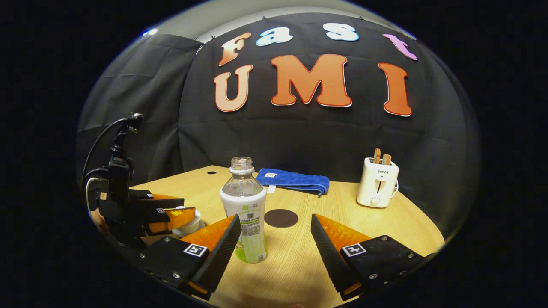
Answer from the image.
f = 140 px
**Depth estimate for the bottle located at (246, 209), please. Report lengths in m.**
about 0.132 m

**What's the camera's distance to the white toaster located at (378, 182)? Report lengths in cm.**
about 30.6 cm

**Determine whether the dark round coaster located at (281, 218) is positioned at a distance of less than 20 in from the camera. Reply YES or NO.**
YES

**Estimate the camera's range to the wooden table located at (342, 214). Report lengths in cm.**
about 32.4 cm

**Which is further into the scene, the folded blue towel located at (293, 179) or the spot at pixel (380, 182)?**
the folded blue towel located at (293, 179)

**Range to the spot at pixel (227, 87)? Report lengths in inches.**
about 24.8 in

